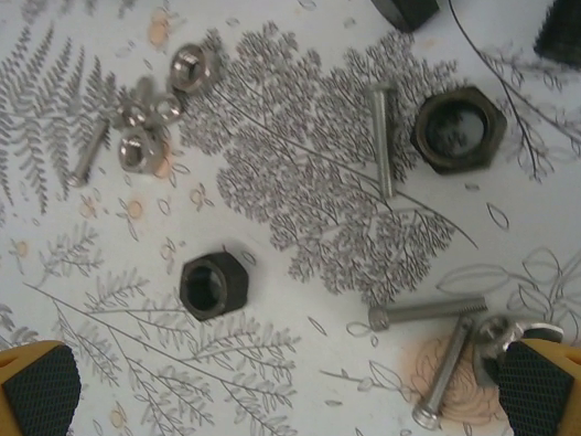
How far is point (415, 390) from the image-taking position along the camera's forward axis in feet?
0.457

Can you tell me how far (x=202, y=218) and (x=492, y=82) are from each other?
0.382 feet

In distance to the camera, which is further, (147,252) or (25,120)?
(25,120)

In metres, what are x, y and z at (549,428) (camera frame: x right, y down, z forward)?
(0.047, 0.038, 0.080)

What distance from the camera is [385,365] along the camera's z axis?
144 millimetres

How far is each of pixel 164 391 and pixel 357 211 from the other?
116mm

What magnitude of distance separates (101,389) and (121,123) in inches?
4.92

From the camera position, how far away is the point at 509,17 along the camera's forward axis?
126 mm

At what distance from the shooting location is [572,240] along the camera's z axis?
12.0cm

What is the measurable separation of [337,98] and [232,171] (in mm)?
51

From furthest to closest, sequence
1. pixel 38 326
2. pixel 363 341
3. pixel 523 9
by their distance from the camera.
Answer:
pixel 38 326, pixel 363 341, pixel 523 9

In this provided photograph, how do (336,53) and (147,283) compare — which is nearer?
(336,53)

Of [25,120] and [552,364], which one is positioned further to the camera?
[25,120]

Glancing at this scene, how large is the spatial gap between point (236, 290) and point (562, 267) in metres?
0.105

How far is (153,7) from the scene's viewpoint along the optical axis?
0.192m

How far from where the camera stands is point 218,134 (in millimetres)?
175

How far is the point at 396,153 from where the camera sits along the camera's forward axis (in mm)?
142

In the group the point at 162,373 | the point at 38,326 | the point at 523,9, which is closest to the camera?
the point at 523,9

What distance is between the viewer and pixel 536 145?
123 millimetres

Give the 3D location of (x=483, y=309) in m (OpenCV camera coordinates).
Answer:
(0.057, 0.027, 0.128)

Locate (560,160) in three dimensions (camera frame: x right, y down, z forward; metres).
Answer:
(0.076, -0.016, 0.121)

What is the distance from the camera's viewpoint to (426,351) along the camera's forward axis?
13.8 centimetres

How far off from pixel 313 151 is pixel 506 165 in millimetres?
63
